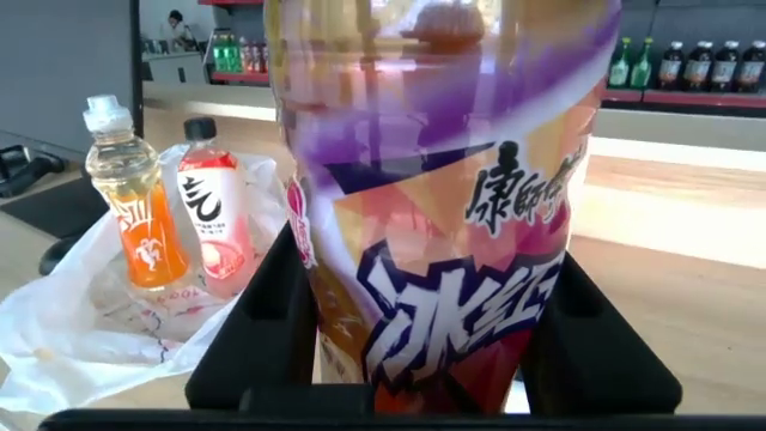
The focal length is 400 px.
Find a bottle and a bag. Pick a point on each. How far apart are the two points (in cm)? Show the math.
Bottle: at (121, 162), depth ≈ 39.8 cm
Bag: at (91, 343), depth ≈ 37.7 cm
Difference in the image plane ≈ 17.6 cm
Depth difference = 39.8 - 37.7 = 2.1 cm
Straight-line distance = sqrt(difference in the image plane^2 + depth difference^2) = sqrt(17.6^2 + 2.1^2) = 17.7 cm
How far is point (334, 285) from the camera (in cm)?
7.9
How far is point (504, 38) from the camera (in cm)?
5.4
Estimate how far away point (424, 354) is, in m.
0.080
